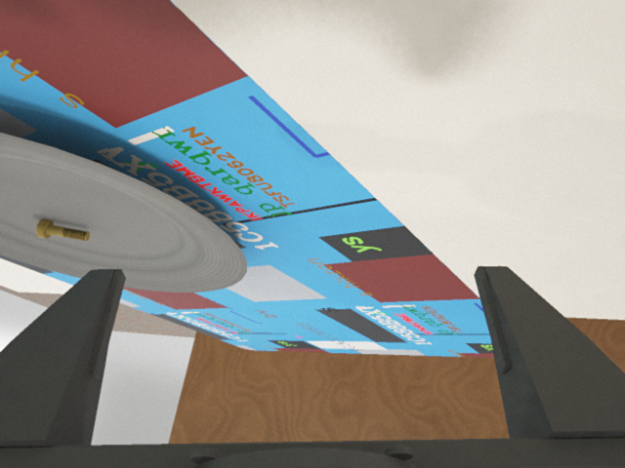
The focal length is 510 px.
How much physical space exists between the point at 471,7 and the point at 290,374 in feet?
2.224

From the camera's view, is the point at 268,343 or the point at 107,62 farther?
the point at 268,343

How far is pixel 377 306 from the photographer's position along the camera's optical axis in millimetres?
375

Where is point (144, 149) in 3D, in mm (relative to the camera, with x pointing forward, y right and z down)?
(216, -72, -36)

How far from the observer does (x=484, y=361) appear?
2.148 ft

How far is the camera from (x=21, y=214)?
0.302 m

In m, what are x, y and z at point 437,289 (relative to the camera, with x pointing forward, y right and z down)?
(0.319, 0.079, 0.035)

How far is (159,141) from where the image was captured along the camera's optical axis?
0.208m

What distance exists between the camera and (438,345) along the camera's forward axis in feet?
1.500

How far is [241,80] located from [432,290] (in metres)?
0.205

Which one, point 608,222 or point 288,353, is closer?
point 608,222

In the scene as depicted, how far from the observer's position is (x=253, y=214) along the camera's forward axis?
0.259 metres

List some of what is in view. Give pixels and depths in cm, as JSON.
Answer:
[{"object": "plate", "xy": [110, 221], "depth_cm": 29.0}, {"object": "bolt", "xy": [51, 228], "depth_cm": 29.9}]

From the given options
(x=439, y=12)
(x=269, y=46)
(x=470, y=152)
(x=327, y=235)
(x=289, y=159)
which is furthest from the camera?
(x=327, y=235)

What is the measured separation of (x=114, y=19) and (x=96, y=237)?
19.9cm

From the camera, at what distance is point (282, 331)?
1.674 feet

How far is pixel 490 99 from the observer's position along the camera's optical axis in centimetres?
15.4

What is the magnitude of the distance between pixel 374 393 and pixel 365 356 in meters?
0.052
